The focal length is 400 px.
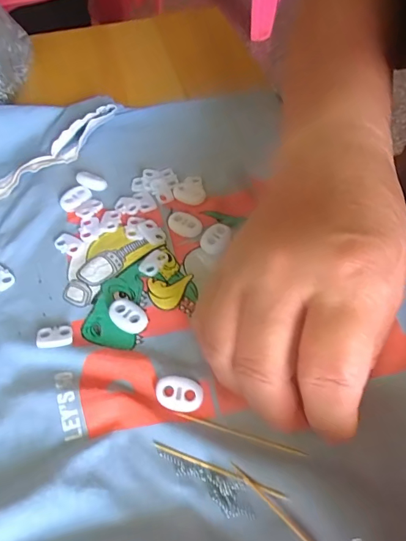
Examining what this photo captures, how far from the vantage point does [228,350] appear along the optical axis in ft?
0.514

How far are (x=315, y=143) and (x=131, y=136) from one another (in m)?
0.158

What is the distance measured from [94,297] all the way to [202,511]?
0.119 metres

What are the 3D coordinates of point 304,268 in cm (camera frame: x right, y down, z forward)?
(3.6, -0.1, 14.5)

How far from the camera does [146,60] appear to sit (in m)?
0.483

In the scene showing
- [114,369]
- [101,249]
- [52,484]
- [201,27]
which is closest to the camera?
[52,484]

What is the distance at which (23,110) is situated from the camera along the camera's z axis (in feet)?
0.959

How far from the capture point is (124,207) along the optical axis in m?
0.257

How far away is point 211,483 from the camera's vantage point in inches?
6.76

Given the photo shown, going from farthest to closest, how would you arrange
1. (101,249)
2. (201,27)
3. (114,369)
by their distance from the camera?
(201,27), (101,249), (114,369)

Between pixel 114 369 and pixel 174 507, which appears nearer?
pixel 174 507

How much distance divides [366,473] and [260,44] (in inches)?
62.67

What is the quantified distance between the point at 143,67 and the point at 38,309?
390 mm

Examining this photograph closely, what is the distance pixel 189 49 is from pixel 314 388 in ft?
1.583

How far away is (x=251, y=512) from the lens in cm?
16.8

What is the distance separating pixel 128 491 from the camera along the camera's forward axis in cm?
17.0

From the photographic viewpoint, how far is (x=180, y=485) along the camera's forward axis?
0.565 ft

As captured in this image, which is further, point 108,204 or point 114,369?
point 108,204

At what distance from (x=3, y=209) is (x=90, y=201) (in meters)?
0.059

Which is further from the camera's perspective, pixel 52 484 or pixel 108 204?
pixel 108 204

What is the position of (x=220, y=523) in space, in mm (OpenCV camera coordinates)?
(7, 102, 163)

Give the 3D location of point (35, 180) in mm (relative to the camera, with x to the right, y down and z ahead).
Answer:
(-116, -62, 269)

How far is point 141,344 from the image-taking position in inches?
8.22
